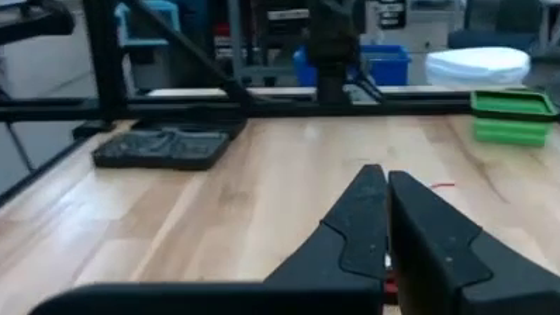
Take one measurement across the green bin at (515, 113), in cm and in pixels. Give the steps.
Actual size ≈ 10.7 cm
Edges: (474, 118), (556, 118)
Size in pixels = 556 − 474 = 82 px
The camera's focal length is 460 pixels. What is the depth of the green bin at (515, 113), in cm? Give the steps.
Depth = focal length × actual size / size in pixels = 460 × 10.7 / 82 = 60.0 cm
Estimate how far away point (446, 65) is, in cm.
184.1
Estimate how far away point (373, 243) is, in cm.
6.9
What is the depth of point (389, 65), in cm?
210.6
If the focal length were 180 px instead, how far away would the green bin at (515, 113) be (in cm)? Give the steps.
Depth = focal length × actual size / size in pixels = 180 × 10.7 / 82 = 23.5 cm
